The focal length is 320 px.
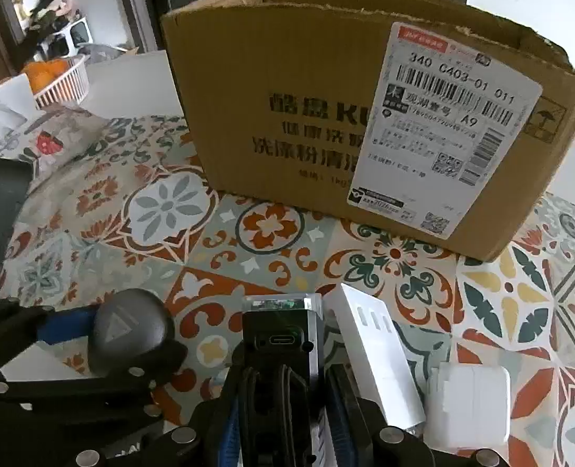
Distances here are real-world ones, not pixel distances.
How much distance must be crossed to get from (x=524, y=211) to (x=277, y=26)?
170 mm

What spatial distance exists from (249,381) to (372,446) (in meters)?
0.041

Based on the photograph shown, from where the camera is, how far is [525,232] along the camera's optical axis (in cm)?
22.9

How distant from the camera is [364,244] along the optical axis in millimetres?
224

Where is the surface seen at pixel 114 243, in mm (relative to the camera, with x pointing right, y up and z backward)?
(-142, -3, -242)

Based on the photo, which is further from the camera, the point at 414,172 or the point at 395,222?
the point at 395,222

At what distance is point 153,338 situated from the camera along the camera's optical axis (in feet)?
0.510

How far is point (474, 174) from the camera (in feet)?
0.518

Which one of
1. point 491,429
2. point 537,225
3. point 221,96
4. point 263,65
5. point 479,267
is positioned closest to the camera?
point 491,429

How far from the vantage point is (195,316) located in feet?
0.642

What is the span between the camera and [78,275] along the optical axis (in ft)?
0.737

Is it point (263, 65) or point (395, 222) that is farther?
point (395, 222)

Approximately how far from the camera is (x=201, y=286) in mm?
210

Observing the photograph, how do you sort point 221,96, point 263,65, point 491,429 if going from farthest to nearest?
point 221,96 → point 263,65 → point 491,429

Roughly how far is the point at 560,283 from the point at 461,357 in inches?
4.99

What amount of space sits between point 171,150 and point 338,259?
0.213 m

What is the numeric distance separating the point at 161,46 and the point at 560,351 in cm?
203.7

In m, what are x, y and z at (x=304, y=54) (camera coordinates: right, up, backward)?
(0.009, 0.091, -0.146)

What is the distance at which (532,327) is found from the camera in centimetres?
17.4

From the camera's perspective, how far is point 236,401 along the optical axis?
85mm

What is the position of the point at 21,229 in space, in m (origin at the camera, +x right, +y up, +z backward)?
(-0.296, 0.021, -0.273)

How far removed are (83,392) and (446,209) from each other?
21.2cm
